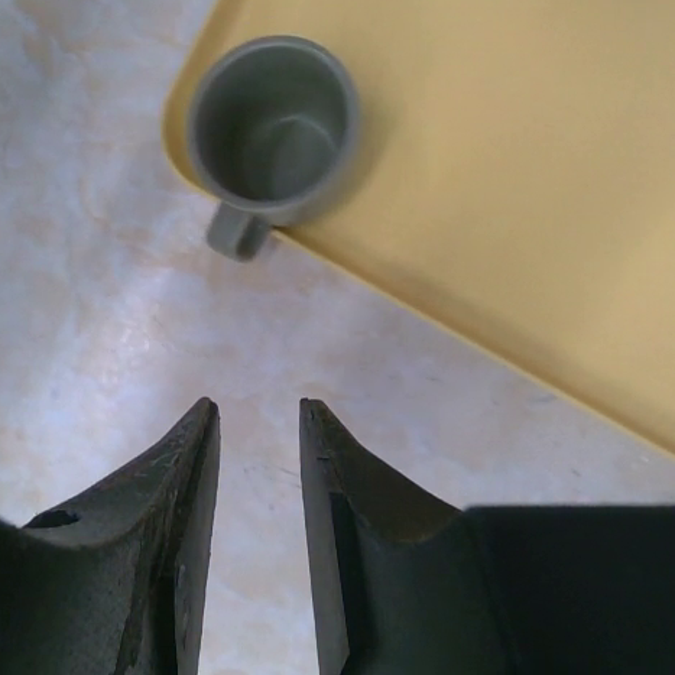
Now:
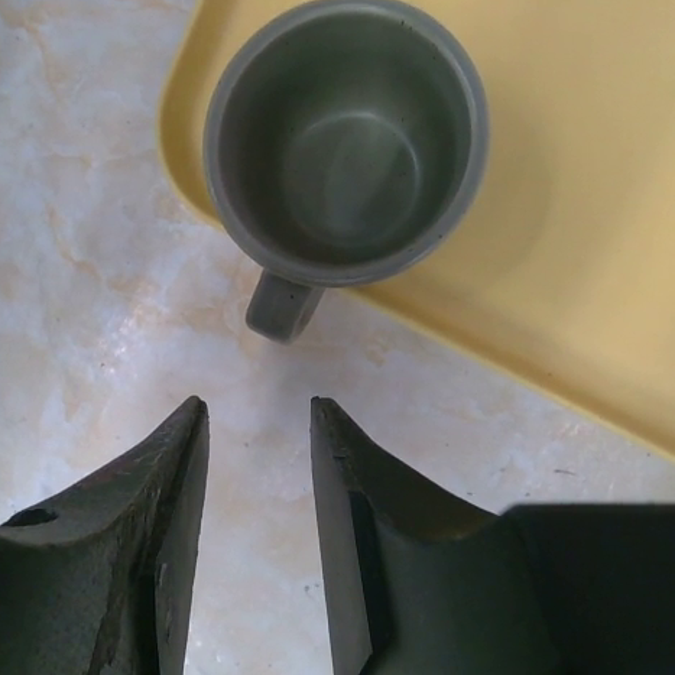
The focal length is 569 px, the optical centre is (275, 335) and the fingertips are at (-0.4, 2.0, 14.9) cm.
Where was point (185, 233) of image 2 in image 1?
[175, 199]
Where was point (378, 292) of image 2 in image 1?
[306, 238]
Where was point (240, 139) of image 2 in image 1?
[210, 124]
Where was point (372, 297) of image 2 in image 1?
[302, 242]
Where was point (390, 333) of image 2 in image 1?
[316, 274]
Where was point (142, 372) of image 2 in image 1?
[135, 300]
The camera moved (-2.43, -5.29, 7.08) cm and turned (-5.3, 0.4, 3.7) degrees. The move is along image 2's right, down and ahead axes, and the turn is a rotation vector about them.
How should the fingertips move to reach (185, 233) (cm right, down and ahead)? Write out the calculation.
In image 1: (175, 199)
Lens distortion: small
Without the rotation = (175, 199) rotated by (5.3, -0.4, -3.7) degrees = (158, 149)
Parallax in y = 149 - 233 = -84 px
Pixels from centre = 149 - 335 = -186 px
Depth = (focal length * move down - pixels from centre * move ahead) / parallax = (569 * (-5.29) - (-186) * 7.08) / (-84) = (-3010.01 - (-1316.88)) / (-84) = -1693.13 / (-84) = 20.2 cm
Right of the camera = (x - centre x) * depth / focal length = (185 - 275) * 20.2 / 569 = -3.2 cm
Down from the camera = (y - centre y) * depth / focal length = (233 - 335) * 20.2 / 569 = -3.6 cm
Offset = (right, down, depth) - fingertips = (-3.2, -3.6, 20.2) - (-0.4, 2.0, 14.9) = (-2.8, -5.6, 5.3) cm
Would closing now pinch that exact spot? no
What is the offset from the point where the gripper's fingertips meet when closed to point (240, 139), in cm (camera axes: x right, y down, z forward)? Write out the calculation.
In image 1: (210, 124)
Lens distortion: small
Without the rotation = (210, 124) rotated by (5.3, -0.4, -3.7) degrees = (188, 67)
Parallax in y = 67 - 139 = -72 px
Pixels from centre = 67 - 335 = -268 px
Depth = (focal length * move down - pixels from centre * move ahead) / parallax = (569 * (-5.29) - (-268) * 7.08) / (-72) = (-3010.01 - (-1897.44)) / (-72) = -1112.57 / (-72) = 15.5 cm
Right of the camera = (x - centre x) * depth / focal length = (240 - 275) * 15.5 / 569 = -1.0 cm
Down from the camera = (y - centre y) * depth / focal length = (139 - 335) * 15.5 / 569 = -5.3 cm
Offset = (right, down, depth) - fingertips = (-1.0, -5.3, 15.5) - (-0.4, 2.0, 14.9) = (-0.6, -7.3, 0.6) cm
Would closing now pinch that exact spot? no
